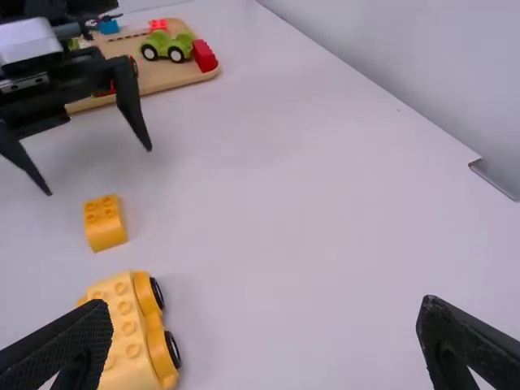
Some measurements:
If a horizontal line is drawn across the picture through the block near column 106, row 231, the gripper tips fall below it.
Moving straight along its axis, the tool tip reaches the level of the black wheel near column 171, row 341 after 3.4 inches.
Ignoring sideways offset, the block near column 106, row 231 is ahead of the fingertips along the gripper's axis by 7.1 inches.
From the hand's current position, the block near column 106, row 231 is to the left.
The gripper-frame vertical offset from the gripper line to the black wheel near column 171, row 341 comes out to 4.5 inches down.
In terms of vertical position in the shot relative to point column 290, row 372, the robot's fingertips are further up.
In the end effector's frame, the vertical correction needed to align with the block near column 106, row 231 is 3.3 inches down.
